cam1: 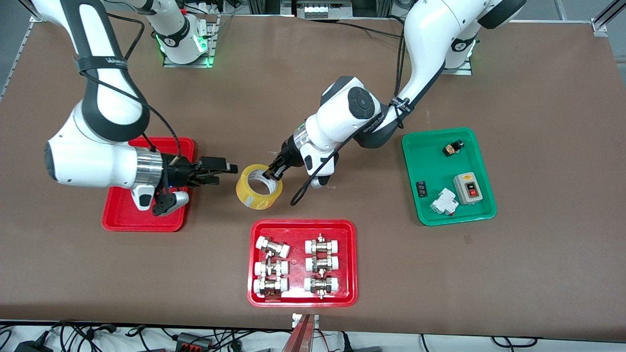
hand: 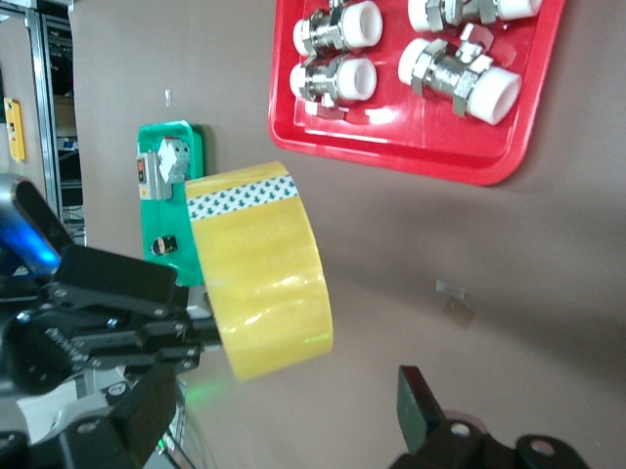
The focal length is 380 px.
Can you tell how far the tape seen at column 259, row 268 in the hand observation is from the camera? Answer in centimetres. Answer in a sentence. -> The camera is separated from the tape seen at column 259, row 268 in the hand observation by 17.2 centimetres.
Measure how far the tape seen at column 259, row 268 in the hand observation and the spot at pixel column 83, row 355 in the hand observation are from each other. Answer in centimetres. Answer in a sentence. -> distance from the tape seen at column 259, row 268 in the hand observation to the spot at pixel column 83, row 355 in the hand observation is roughly 16.4 centimetres
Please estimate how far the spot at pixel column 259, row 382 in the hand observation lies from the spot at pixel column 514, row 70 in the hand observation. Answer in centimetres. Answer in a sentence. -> The 3D distance between the spot at pixel column 259, row 382 in the hand observation and the spot at pixel column 514, row 70 in the hand observation comes to 59.7 centimetres.
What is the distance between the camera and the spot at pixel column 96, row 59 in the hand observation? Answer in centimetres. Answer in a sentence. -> The distance from the camera to the spot at pixel column 96, row 59 in the hand observation is 104.4 centimetres.
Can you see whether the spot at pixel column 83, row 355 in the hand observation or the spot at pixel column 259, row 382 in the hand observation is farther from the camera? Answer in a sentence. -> Between the spot at pixel column 83, row 355 in the hand observation and the spot at pixel column 259, row 382 in the hand observation, the greater distance from the camera belongs to the spot at pixel column 259, row 382 in the hand observation.
